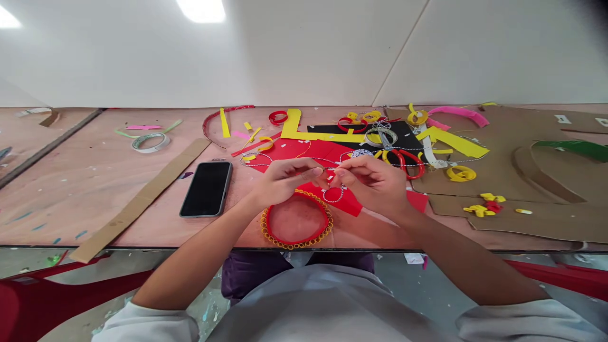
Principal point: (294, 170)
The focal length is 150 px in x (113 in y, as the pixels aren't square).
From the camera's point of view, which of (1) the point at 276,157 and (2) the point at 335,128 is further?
(2) the point at 335,128

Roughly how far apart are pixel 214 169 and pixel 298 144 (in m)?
0.232

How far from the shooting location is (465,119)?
479 millimetres

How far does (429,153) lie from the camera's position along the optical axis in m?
0.368

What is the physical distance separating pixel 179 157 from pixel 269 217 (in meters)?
0.324

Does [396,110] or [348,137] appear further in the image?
[396,110]

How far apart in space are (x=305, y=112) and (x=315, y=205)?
0.421 metres

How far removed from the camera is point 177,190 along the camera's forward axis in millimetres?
347

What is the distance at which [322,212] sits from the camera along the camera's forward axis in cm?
30.3

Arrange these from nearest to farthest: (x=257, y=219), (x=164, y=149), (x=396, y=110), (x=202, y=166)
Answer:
(x=257, y=219) < (x=202, y=166) < (x=164, y=149) < (x=396, y=110)

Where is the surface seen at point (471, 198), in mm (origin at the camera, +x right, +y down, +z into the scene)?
(384, 80, 326)

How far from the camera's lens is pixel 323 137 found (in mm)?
440

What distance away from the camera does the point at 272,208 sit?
315 mm

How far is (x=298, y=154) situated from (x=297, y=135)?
0.300 ft

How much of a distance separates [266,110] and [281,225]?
0.487 meters

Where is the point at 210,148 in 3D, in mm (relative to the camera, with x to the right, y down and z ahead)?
(-232, -80, 419)

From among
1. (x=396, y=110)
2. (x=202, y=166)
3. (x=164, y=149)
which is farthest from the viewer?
(x=396, y=110)

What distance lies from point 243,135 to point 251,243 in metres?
0.368

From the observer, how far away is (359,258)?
1.482ft

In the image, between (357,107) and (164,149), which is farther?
(357,107)

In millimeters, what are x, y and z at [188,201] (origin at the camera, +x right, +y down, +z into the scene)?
(-220, 86, 313)

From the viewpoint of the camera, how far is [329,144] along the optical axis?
0.421 meters

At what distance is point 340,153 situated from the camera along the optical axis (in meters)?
0.399
